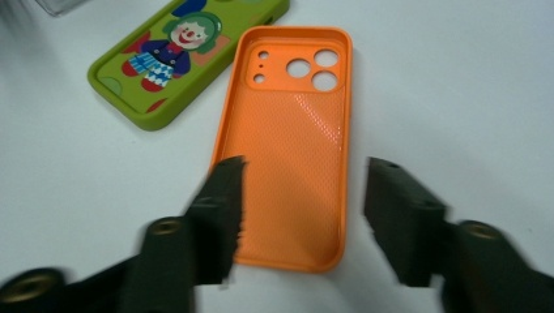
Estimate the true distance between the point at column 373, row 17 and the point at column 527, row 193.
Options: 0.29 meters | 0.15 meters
0.15 meters
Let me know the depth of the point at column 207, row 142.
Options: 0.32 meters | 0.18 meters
0.18 meters
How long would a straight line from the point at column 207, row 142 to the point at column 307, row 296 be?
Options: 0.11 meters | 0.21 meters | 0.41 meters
0.11 meters
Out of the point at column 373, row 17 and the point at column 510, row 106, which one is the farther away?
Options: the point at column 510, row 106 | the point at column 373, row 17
the point at column 373, row 17
